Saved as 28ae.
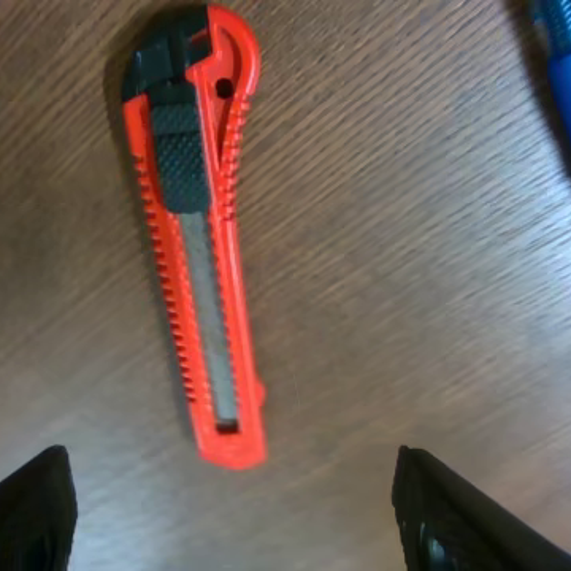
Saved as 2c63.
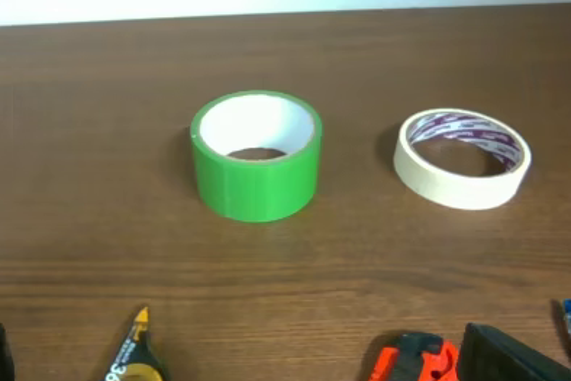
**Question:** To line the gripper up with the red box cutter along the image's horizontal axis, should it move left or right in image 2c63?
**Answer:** Right

